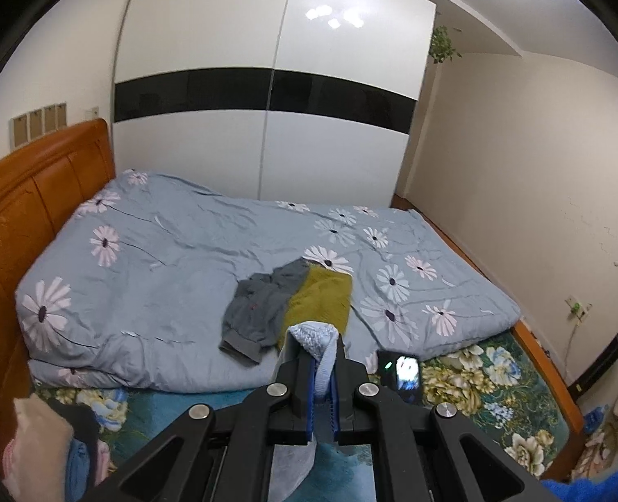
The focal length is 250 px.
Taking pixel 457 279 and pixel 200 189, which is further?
pixel 200 189

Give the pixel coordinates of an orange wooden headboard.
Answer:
[35,189]

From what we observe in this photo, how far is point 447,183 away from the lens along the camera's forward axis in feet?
8.34

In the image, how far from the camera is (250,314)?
0.69m

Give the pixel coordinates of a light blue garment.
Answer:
(311, 337)

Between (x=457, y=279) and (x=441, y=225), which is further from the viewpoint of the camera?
(x=441, y=225)

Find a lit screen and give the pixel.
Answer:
(402, 373)

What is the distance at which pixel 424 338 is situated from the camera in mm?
716

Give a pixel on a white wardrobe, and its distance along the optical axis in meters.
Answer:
(272,107), 1.371 meters

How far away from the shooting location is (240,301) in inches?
29.75

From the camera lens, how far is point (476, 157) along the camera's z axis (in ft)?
6.76

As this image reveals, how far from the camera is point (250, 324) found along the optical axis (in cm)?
65.0

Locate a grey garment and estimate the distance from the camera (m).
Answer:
(260, 308), 0.702 m

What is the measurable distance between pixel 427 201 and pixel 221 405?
10.281 feet

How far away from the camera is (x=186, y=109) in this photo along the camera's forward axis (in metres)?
1.24

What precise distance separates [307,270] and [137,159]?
1383 millimetres

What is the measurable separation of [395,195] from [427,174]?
2.129 ft

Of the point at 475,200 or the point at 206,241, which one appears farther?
the point at 475,200

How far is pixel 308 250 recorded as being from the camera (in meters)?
1.11

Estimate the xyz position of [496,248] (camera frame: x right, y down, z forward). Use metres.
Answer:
(1.800, -0.058, 1.946)

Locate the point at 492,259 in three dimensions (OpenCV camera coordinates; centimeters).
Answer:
(179.6, 4.8, 199.7)

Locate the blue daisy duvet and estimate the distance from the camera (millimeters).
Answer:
(170, 264), 889 millimeters

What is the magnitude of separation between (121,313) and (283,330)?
20.63 inches
